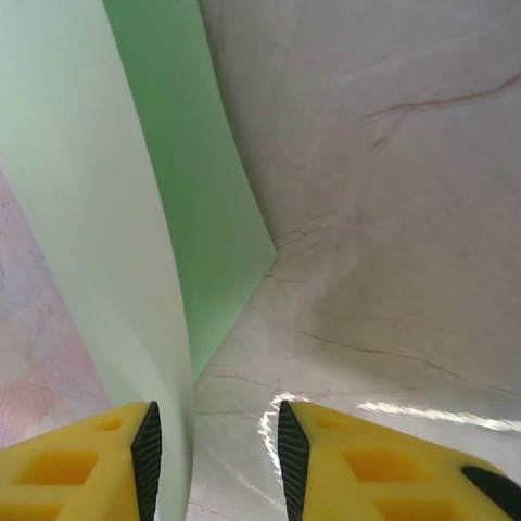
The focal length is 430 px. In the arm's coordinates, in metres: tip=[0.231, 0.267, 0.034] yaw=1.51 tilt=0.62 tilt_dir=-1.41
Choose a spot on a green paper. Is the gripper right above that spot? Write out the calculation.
Green paper: at (223, 244)
Going straight down, the gripper lands at: (276, 349)
Offset right in the image ≈ -0.016 m
Offset up in the image ≈ 0.028 m
Image right, in the arm's axes = (cos(yaw), sin(yaw)) = (cos(1.51), sin(1.51)) = (0.061, 0.998)
Image up, in the arm's axes = (-sin(yaw), cos(yaw)) = (-0.998, 0.061)
Move = offset right × image right + offset up × image up = -0.016 × (0.061, 0.998) + 0.028 × (-0.998, 0.061) = (-0.029, -0.014) m
New position = tip + move = (0.231, 0.267) + (-0.029, -0.014) = (0.202, 0.253) m
Distance to move = √((-0.029)² + (-0.014)²) = 0.032 m
Lined up (within 0.02 m)? 0.032 ≥ 0.02, so no
